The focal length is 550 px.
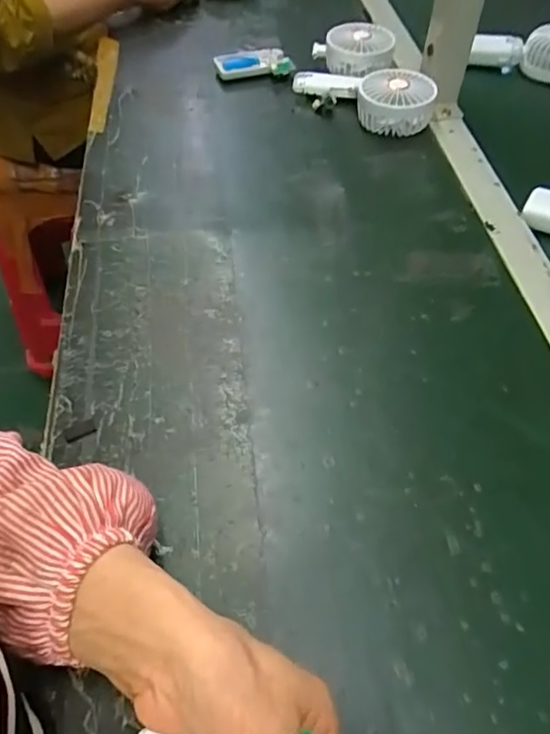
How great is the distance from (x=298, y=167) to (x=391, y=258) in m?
0.175

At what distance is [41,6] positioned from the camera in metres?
0.754

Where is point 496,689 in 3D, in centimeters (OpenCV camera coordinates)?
(12.1, 17.7, 29.6)

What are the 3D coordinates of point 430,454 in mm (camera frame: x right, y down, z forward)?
(109, 62, 385)

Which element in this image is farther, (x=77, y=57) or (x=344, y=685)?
(x=77, y=57)

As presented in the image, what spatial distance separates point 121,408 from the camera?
0.412 meters

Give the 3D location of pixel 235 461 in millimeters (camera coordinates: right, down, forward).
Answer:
(-27, 66, 382)

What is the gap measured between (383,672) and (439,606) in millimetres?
50

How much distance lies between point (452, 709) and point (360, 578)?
8.1 centimetres

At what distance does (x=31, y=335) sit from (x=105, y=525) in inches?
42.55

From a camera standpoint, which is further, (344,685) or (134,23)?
(134,23)

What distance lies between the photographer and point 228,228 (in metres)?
0.542

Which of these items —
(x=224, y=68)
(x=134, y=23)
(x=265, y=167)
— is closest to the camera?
(x=265, y=167)

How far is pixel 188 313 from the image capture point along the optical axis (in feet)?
1.552

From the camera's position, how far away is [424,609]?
0.320 m

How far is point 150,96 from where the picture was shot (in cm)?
70.9

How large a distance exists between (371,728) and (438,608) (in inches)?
2.95

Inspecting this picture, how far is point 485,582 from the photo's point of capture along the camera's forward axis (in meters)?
0.331

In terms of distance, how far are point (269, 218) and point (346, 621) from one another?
37.9 cm

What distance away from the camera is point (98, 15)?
813 millimetres

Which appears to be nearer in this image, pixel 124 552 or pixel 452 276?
pixel 124 552

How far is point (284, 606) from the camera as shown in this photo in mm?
324

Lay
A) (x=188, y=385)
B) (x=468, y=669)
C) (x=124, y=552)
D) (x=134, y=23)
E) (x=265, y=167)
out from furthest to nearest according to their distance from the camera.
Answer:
(x=134, y=23), (x=265, y=167), (x=188, y=385), (x=468, y=669), (x=124, y=552)
